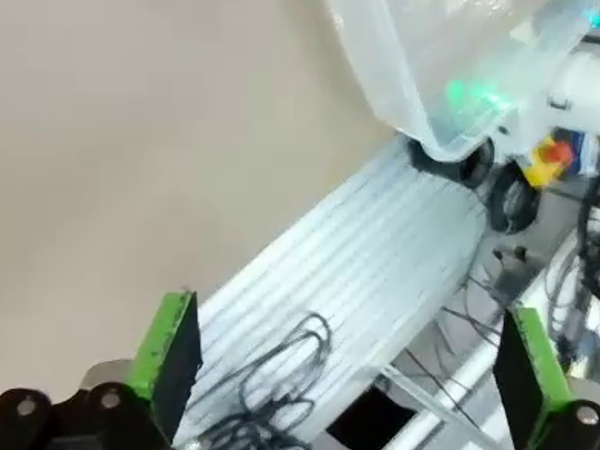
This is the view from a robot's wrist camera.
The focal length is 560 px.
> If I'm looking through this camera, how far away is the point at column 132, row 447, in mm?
Around 89 mm.
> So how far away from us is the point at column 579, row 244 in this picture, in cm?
Around 101.3 cm.
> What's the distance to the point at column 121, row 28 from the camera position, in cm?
Around 37.7 cm.
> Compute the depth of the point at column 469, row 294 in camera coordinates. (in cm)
Around 101.3 cm.
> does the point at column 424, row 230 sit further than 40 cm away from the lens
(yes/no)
Yes.
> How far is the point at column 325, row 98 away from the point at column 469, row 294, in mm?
Around 639 mm.
